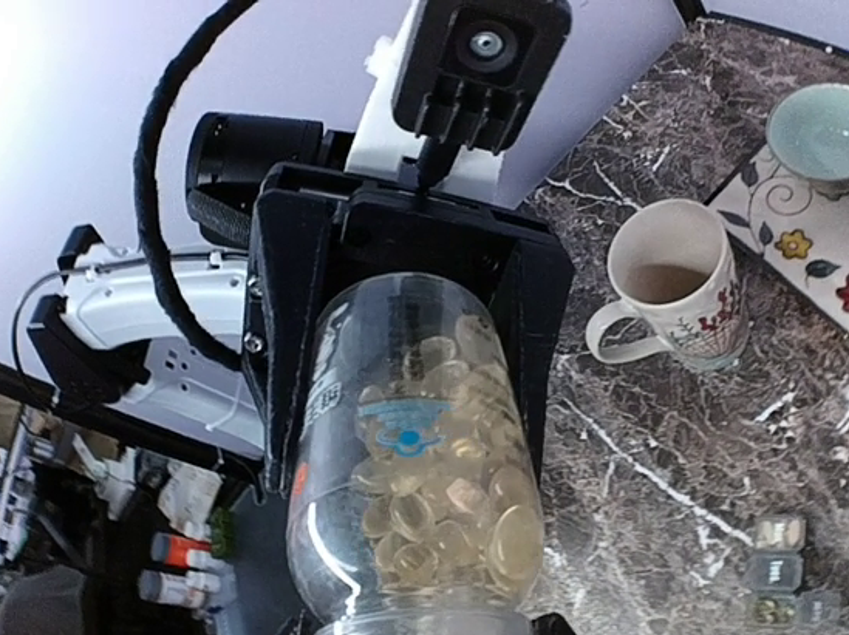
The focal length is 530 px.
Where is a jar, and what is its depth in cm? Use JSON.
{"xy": [415, 549], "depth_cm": 7.9}
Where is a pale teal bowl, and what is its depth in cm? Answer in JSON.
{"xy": [828, 130], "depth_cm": 35.3}
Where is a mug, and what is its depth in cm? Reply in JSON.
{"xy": [670, 266], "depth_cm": 38.8}
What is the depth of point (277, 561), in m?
0.729
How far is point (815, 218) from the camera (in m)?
0.378
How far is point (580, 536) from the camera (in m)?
0.449
